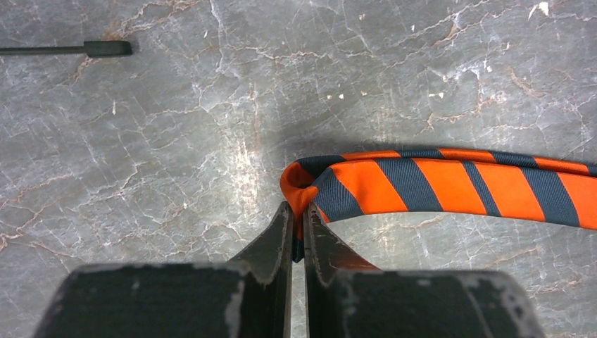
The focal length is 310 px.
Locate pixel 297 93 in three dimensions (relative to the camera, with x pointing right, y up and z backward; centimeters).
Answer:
(-0.4, 4.5, -18.0)

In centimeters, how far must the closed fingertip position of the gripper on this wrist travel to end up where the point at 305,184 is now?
3.8

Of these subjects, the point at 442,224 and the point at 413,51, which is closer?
the point at 413,51

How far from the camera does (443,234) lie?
0.685ft

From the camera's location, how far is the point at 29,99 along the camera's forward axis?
0.581 ft

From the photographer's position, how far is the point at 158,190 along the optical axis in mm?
195

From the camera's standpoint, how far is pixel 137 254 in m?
0.21

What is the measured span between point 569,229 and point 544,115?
0.285ft

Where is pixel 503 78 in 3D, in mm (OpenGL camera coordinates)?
(120, 55, -181)

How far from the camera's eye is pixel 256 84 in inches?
7.02

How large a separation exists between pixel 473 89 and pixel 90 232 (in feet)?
0.86

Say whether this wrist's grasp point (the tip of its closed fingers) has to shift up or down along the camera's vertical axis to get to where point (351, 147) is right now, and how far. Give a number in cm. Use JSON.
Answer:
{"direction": "up", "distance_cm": 3.3}

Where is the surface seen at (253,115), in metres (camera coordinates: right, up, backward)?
(-0.030, 0.033, -0.183)

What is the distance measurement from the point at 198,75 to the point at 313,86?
68mm

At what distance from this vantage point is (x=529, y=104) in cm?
18.6

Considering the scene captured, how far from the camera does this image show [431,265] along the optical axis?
215 millimetres

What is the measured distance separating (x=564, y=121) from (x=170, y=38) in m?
0.24

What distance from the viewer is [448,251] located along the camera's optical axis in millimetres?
212

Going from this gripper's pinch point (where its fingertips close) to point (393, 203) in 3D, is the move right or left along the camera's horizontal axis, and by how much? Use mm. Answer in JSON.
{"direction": "right", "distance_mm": 57}

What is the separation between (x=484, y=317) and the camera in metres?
0.03

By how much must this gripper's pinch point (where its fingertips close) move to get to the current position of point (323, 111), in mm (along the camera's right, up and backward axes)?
(14, 54, -35)

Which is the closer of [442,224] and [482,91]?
[482,91]

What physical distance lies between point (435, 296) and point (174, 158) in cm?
18.5

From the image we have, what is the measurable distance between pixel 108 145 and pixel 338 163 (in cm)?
14.1
